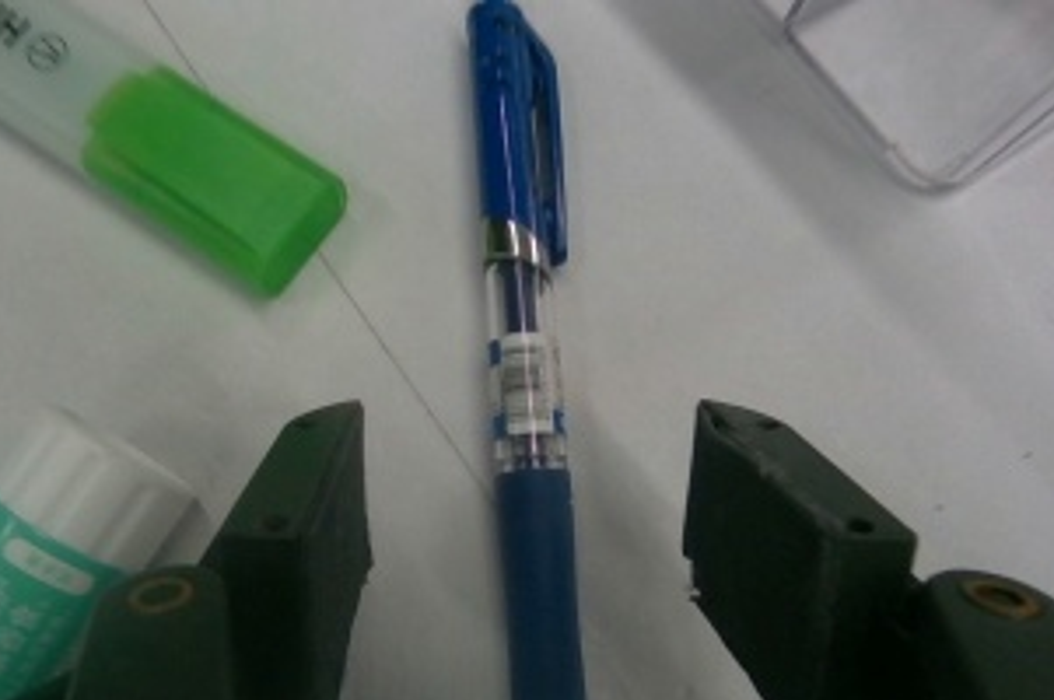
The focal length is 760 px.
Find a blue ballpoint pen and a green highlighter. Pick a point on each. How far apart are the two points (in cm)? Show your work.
Blue ballpoint pen: at (516, 96), depth ≈ 13.3 cm
Green highlighter: at (120, 117), depth ≈ 12.7 cm
Offset across the image ≈ 6.7 cm
Depth offset = 13.3 - 12.7 = 0.6 cm
Straight-line distance = √(offset across the image² + depth offset²) = √(6.7² + 0.6²) = 6.7 cm
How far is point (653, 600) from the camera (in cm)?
12.3
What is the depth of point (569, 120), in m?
0.142
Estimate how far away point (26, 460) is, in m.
0.105
